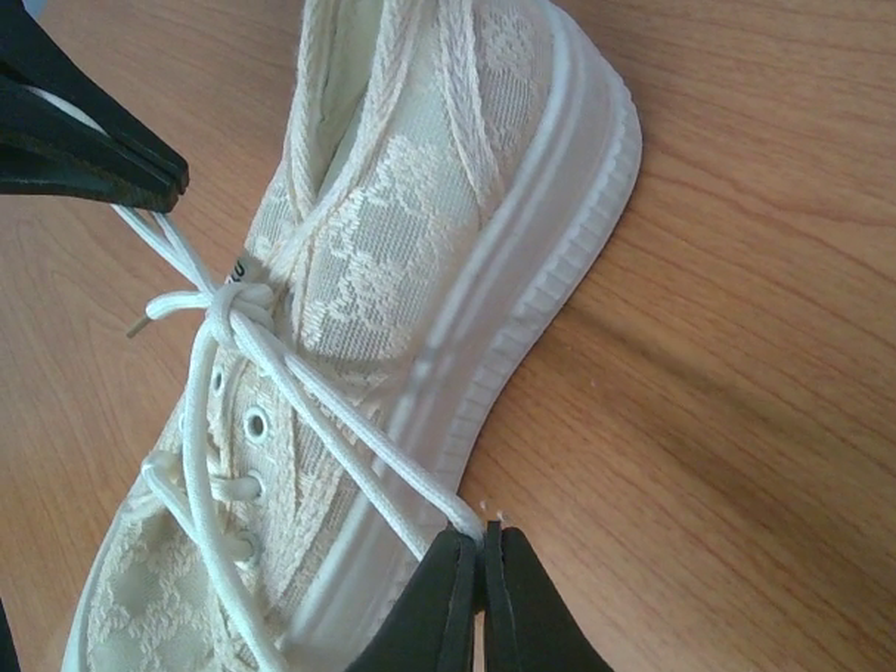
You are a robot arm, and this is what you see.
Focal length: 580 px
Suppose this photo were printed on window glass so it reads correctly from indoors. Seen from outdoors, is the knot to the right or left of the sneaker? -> right
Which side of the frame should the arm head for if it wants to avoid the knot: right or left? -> right
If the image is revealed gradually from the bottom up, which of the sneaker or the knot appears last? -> the sneaker
